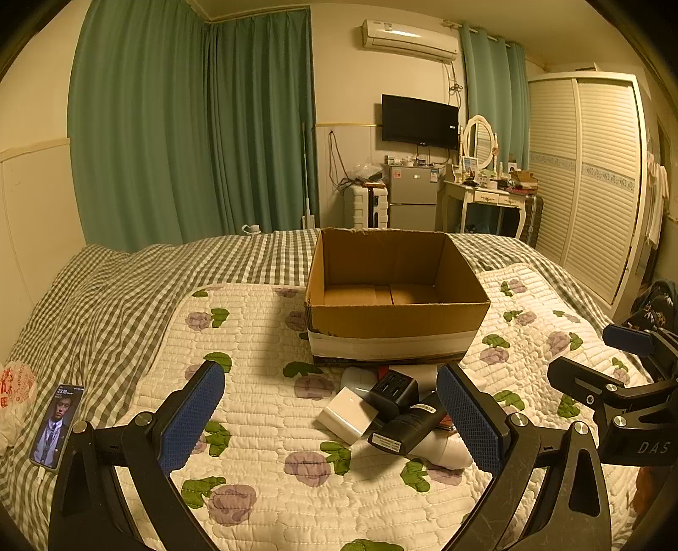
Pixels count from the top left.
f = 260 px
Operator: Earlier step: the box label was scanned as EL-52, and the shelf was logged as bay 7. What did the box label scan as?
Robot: EL-52
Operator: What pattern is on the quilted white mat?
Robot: Purple flowers with green leaves
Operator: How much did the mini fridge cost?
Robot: I can't tell the fridge's price from a photo.
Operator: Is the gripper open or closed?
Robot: It's open
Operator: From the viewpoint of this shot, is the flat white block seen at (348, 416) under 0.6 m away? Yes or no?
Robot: yes
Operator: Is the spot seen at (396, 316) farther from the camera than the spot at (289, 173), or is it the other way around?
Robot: The spot at (289, 173) is further.
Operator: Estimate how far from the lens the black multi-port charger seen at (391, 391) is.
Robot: Roughly 0.257 m from the viewpoint.
